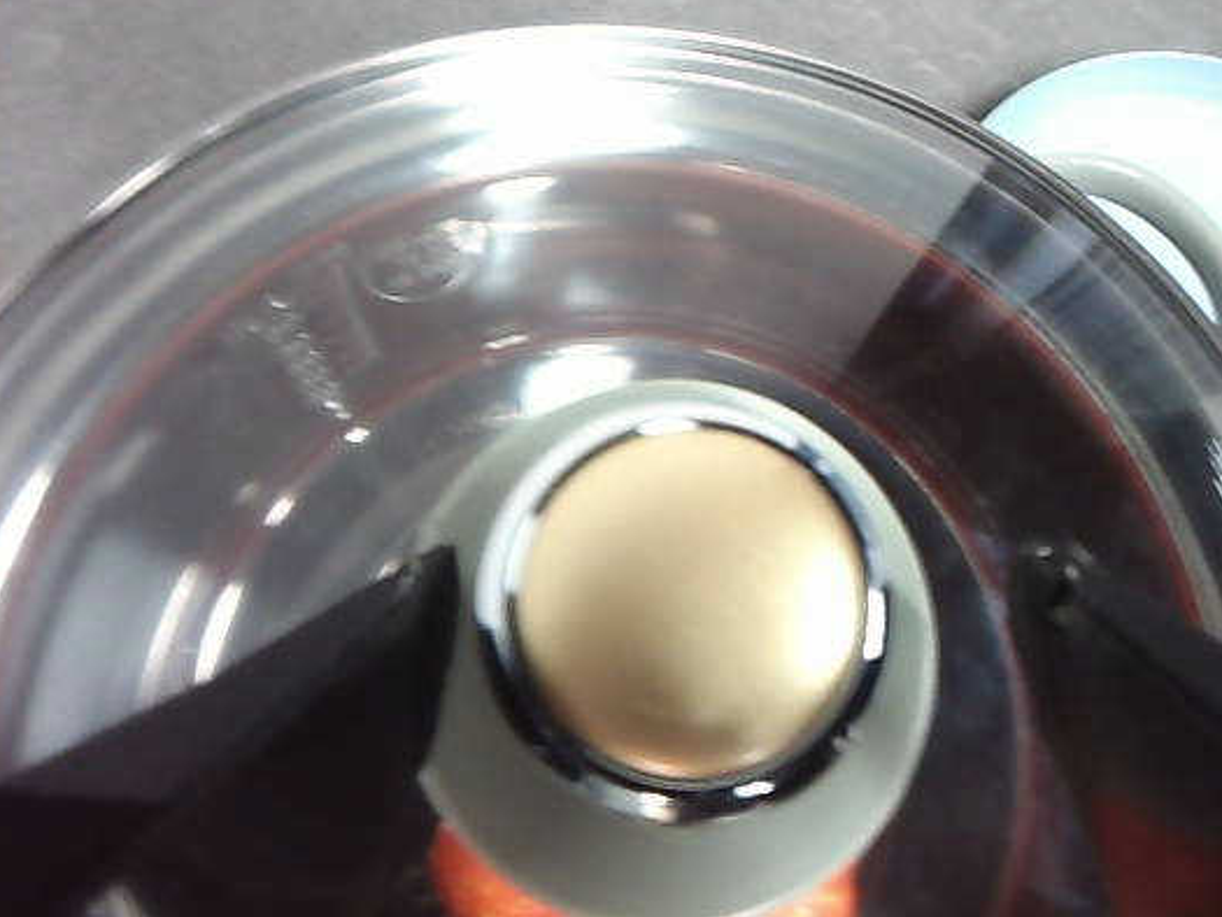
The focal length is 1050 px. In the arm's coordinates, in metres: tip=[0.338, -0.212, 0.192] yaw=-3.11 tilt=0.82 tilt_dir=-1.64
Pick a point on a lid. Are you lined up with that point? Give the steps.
Lid: pixel (427, 301)
Spot straight below the gripper: (736, 576)
Offset right in the image ≈ -0.056 m
Offset up in the image ≈ 0.070 m
Image right, in the arm's axes = (cos(yaw), sin(yaw)) = (cos(-3.11), sin(-3.11)) = (-1.000, -0.032)
Image up, in the arm's axes = (-sin(yaw), cos(yaw)) = (0.032, -1.000)
Move = offset right × image right + offset up × image up = -0.056 × (-1.000, -0.032) + 0.070 × (0.032, -1.000) = (0.058, -0.068) m
Goal = tip + move = (0.338, -0.212) + (0.058, -0.068) = (0.396, -0.280) m
Distance to move = √(0.058² + (-0.068)²) = 0.089 m
Lined up (within 0.02 m)? 0.089 ≥ 0.02, so no
